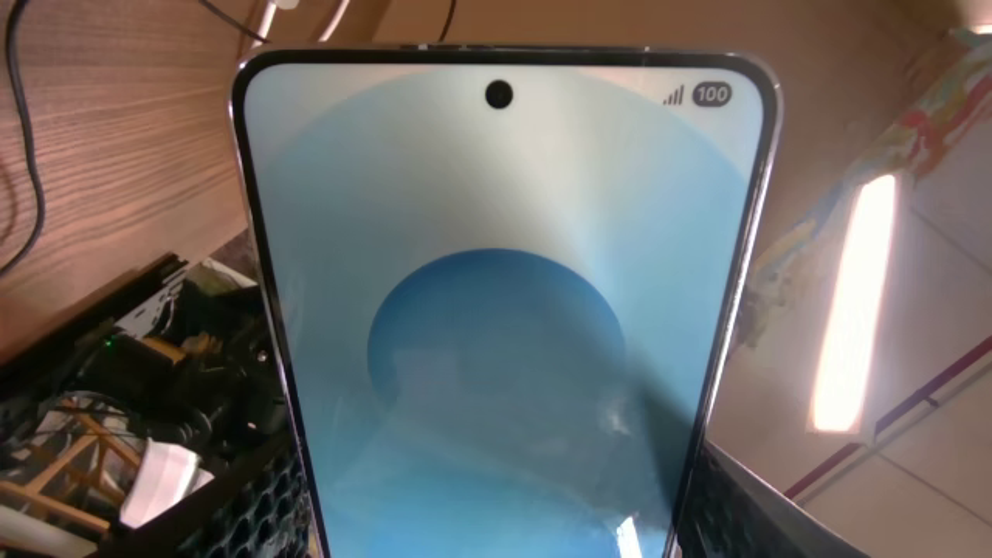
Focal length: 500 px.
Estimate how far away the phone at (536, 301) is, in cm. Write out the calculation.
Real size ≈ 7.0 cm
Endpoints: (267, 301), (735, 301)
Apparent size = 735 - 267 = 468 px
Distance = focal length * real size / apparent size = 500 * 7.0 / 468 = 7.5 cm
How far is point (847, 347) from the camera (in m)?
2.029
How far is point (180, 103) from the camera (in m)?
0.417
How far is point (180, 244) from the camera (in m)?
0.578
